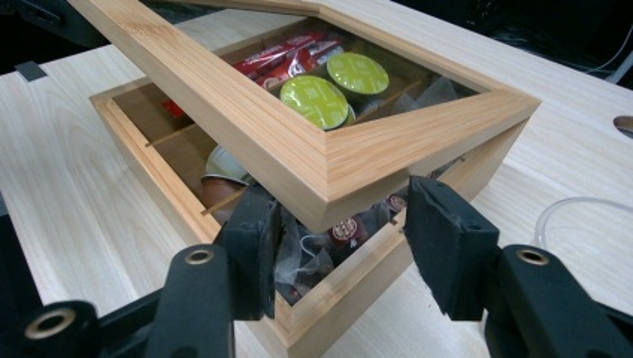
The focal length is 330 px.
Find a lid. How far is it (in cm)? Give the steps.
Pixel: (311, 94)
Opposite edges: (290, 81), (345, 119)
Apparent size = √((345 − 290)² + (119 − 81)²) = 67 px
Physical size ≈ 5.2 cm
Depth = focal length × physical size ÷ apparent size = 330 × 5.2 ÷ 67 = 25.6 cm
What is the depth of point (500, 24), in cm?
190.0
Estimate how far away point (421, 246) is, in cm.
8.7
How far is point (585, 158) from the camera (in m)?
0.315
